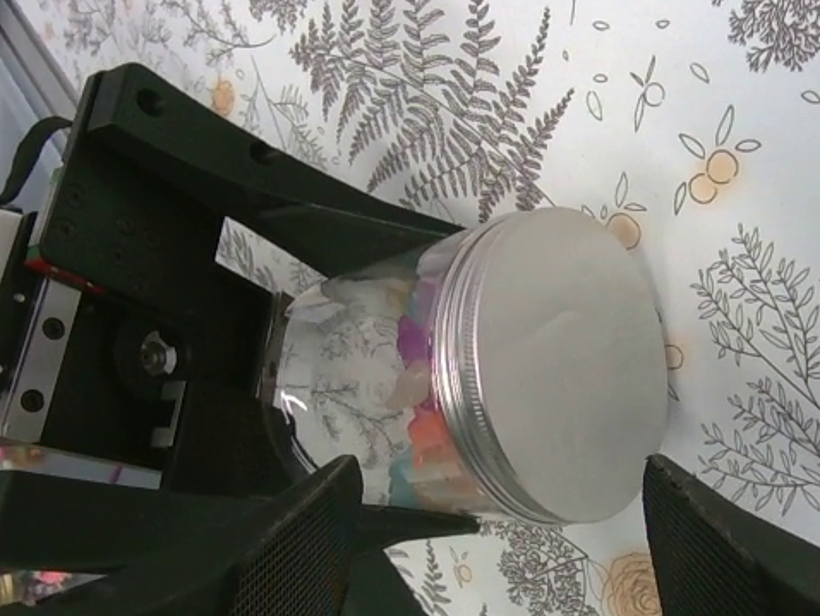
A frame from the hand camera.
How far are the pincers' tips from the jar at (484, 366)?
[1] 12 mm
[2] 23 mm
[2]

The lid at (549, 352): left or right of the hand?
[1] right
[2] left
[1]

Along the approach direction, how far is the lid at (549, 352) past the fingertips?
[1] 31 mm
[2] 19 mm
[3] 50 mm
[1]

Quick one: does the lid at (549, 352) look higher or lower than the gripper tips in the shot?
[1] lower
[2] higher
[2]

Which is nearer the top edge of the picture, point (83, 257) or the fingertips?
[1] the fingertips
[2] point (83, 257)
[2]

